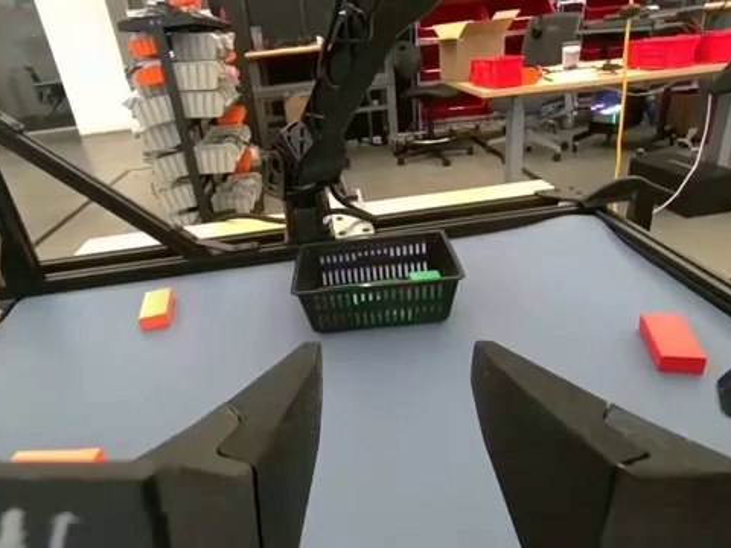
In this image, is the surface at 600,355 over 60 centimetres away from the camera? No.
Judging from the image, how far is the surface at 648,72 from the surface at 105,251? 236.7 centimetres.
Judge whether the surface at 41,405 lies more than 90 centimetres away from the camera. No.
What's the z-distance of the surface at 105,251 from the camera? 63.7 centimetres.
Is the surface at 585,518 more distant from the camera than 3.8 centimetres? Yes.
